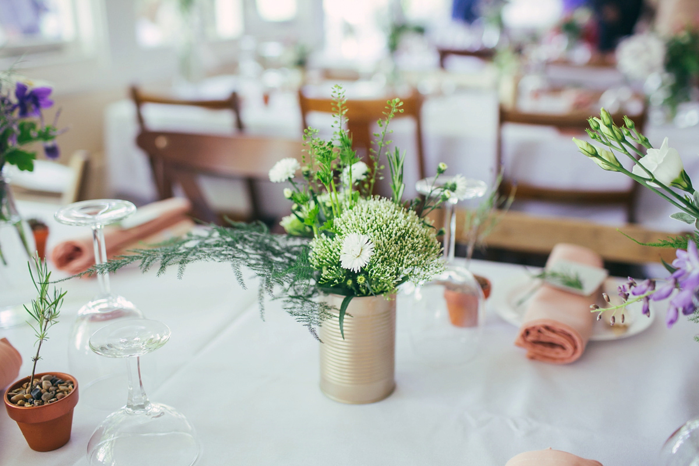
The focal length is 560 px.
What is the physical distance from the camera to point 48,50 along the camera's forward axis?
3.16 meters

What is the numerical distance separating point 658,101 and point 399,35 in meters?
1.43

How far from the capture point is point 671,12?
4645 millimetres

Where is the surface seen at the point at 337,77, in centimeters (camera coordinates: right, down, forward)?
(-7, -93, 336)

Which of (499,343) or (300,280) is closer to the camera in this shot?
(300,280)

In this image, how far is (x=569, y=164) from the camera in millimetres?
2168

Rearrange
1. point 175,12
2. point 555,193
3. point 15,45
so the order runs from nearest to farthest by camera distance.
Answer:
point 555,193, point 15,45, point 175,12

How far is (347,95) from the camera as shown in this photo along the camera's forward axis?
2684 mm

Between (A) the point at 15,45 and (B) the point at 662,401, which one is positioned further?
(A) the point at 15,45

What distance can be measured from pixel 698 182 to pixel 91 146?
3126 mm

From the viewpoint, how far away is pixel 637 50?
8.07 ft

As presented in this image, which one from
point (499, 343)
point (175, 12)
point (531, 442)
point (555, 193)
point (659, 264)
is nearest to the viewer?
point (531, 442)

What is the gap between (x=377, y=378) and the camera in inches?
31.3

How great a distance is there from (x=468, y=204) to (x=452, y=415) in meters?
1.62

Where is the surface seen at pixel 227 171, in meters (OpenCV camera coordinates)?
(-0.36, -0.18, 1.67)

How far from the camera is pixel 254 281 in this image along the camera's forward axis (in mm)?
1170

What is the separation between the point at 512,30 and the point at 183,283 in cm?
661

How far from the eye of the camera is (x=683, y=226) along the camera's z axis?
1.81m

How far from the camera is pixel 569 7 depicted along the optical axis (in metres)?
7.81

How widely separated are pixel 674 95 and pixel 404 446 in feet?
7.37

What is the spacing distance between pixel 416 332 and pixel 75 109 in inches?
115

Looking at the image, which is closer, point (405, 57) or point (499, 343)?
point (499, 343)

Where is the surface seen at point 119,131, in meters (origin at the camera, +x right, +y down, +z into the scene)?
(-1.12, -0.50, 2.75)
